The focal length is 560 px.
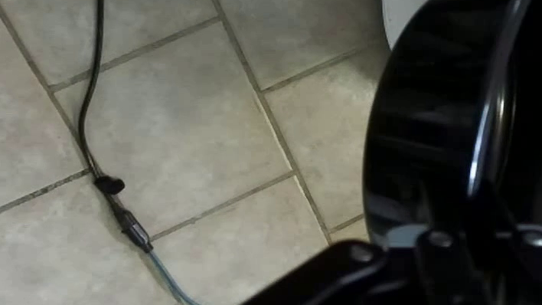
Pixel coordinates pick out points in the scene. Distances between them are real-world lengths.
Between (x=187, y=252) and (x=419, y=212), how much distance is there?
3.081ft

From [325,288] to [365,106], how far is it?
3.076ft

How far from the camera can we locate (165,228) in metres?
1.05

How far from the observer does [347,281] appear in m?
0.11

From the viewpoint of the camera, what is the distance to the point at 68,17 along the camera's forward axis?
936mm

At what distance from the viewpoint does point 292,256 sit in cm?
108.8

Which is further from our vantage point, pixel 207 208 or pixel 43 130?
pixel 207 208

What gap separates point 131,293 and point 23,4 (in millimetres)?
523

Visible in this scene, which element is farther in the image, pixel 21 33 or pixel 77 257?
pixel 77 257

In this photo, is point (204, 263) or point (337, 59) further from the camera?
point (204, 263)

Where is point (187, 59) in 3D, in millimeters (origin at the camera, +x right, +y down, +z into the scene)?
(-136, -155, 970)

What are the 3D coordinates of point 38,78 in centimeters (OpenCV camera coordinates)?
(-36.3, -11.7, 95.8)

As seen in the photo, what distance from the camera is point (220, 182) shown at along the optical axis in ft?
3.39

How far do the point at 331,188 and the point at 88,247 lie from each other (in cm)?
44.4

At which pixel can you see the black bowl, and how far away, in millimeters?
(483, 85), 152 millimeters

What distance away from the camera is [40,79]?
95.9 centimetres

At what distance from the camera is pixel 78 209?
102.3cm

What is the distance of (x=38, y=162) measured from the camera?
3.264 ft
